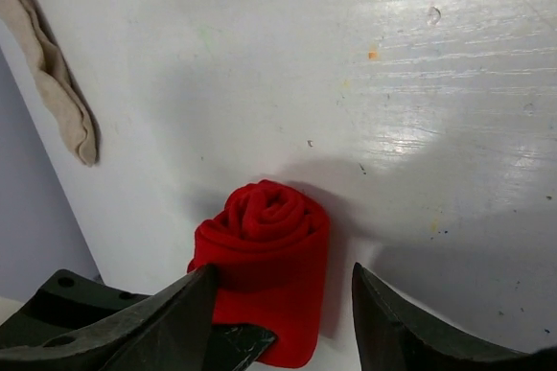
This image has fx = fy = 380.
- What is the fingertip distance to the red sock at pixel (x=266, y=243) (meters)?
- 0.014 m.
- lateral offset of the beige sock at pixel (x=61, y=107) from the gripper fingers (meters)?
- Left 0.205 m.
- Tell me whether the jaws would still fall short of the beige sock at pixel (x=61, y=107) once pushed 0.5 m along their axis. Write 1 for yes and 0 for no.
- 0
